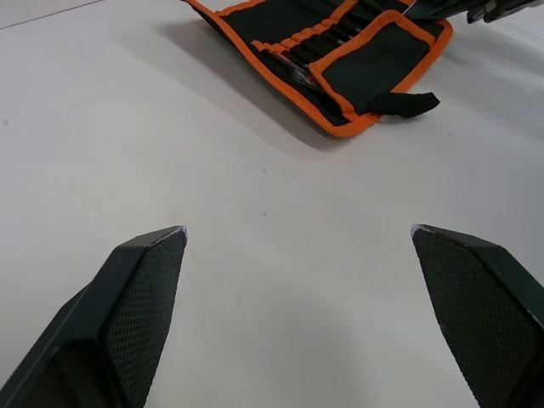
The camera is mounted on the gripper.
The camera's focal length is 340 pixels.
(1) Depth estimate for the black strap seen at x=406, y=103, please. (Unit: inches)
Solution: Around 8.8 inches
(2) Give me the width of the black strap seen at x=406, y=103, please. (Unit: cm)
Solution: Around 1.6 centimeters
